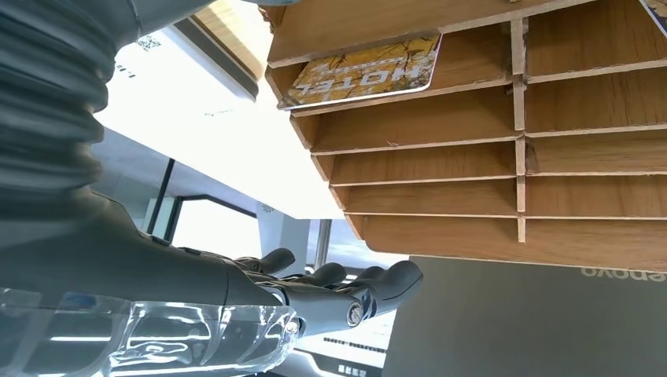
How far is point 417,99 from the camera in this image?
0.165 m

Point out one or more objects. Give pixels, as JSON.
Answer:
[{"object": "hotel key card", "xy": [363, 69]}]

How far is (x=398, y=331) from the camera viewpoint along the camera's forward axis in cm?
30.2
